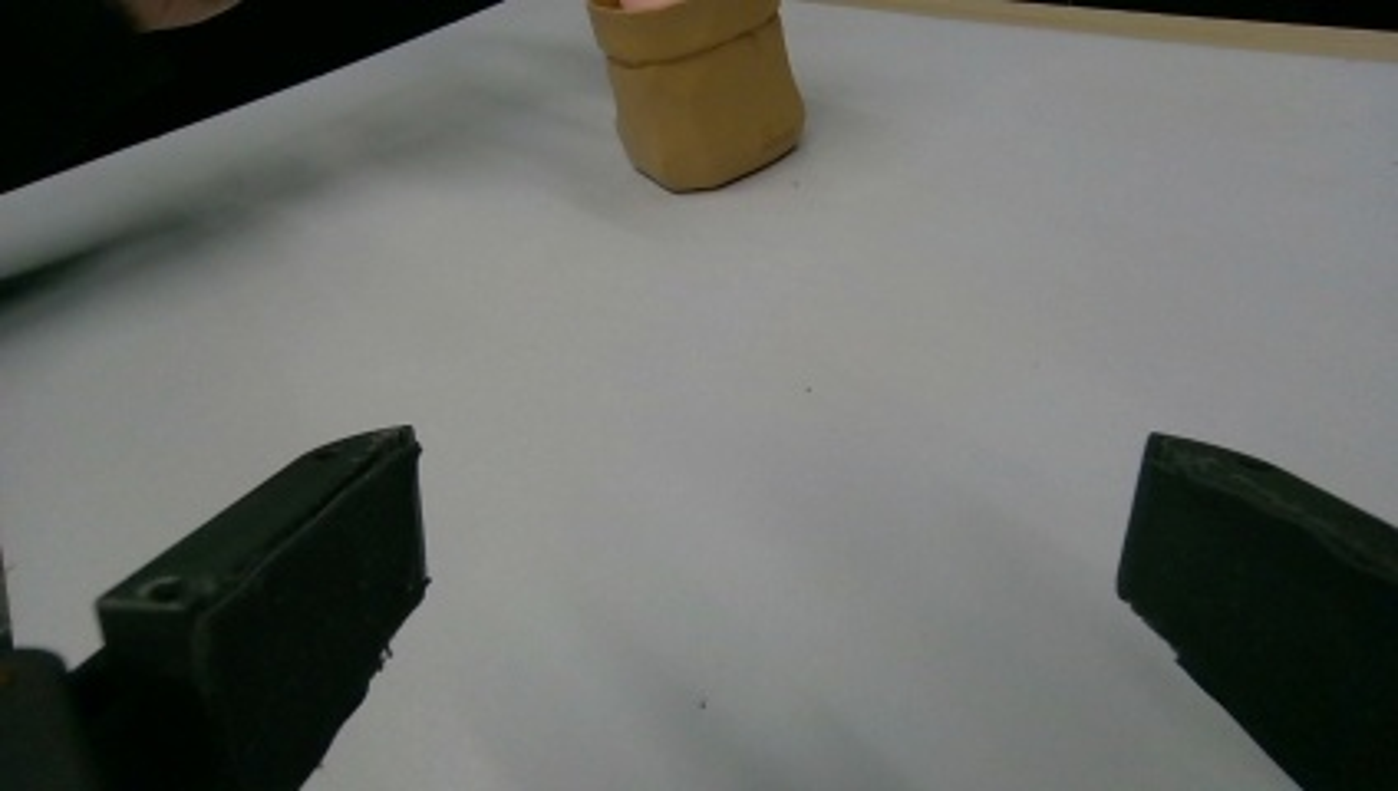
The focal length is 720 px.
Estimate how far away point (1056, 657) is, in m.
0.144
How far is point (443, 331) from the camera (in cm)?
27.5
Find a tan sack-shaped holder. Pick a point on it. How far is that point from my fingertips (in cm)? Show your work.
Where the fingertips would meet: pixel (754, 437), depth ≈ 11.2 cm
Tan sack-shaped holder: pixel (710, 110), depth ≈ 29.3 cm
Ahead = object depth - fingertip depth = 29.3 - 11.2 = 18.1 cm
Right of the fingertips ≈ -0.4 cm
Down from the fingertips ≈ -12.3 cm
Distance = √(ahead² + right² + down²) = √(18.1² + (-0.4)² + (-12.3)²) = 21.9 cm
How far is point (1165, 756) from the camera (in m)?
0.128
